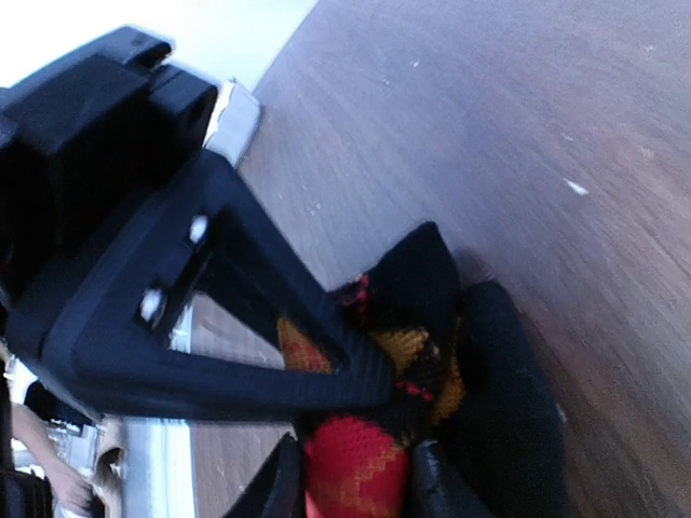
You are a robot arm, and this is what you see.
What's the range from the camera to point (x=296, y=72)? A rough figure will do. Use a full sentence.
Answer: In this image, the depth of point (x=296, y=72) is roughly 33cm.
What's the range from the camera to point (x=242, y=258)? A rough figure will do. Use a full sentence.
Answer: In this image, the depth of point (x=242, y=258) is roughly 9cm.
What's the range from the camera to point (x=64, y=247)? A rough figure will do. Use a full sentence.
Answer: In this image, the depth of point (x=64, y=247) is roughly 5cm.
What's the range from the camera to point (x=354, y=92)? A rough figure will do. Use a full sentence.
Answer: In this image, the depth of point (x=354, y=92) is roughly 21cm.
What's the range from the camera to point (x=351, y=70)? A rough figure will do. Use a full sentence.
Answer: In this image, the depth of point (x=351, y=70) is roughly 23cm.
